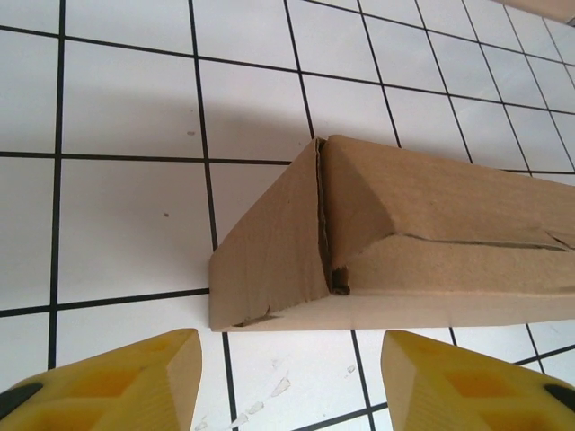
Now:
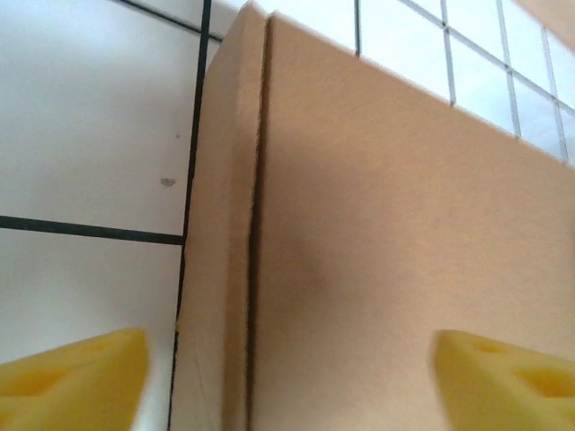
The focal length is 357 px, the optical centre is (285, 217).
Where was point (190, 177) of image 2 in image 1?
[202, 129]
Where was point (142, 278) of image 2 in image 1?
[187, 179]
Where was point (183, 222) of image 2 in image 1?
[203, 151]
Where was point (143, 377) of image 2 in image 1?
on the gripper
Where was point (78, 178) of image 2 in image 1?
[148, 136]
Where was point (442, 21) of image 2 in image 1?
[357, 9]
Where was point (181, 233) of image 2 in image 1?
[202, 157]
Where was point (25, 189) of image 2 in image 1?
[127, 143]
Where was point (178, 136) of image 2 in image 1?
[192, 110]
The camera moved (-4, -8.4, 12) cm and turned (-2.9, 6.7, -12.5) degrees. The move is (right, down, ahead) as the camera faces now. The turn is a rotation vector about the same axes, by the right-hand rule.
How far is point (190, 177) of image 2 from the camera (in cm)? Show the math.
Match in image 1: (202, 129)
Lens distortion: small
Corrected for the turn = (202, 129) rotated by (2.9, -6.7, 12.5) degrees = (180, 85)
Parallax in y = 85 - 177 = -92 px
Pixels from centre = 85 - 217 = -132 px
Depth = (focal length * move down - pixels from centre * move ahead) / parallax = (357 * (-8.4) - (-132) * 12) / (-92) = (-2998.8 - (-1584)) / (-92) = -1414.8 / (-92) = 15.4 cm
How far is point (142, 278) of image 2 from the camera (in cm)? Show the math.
Match in image 1: (187, 179)
Lens distortion: small
Corrected for the turn = (187, 179) rotated by (2.9, -6.7, 12.5) degrees = (153, 133)
Parallax in y = 133 - 278 = -145 px
Pixels from centre = 133 - 217 = -84 px
Depth = (focal length * move down - pixels from centre * move ahead) / parallax = (357 * (-8.4) - (-84) * 12) / (-145) = (-2998.8 - (-1008)) / (-145) = -1990.8 / (-145) = 13.7 cm
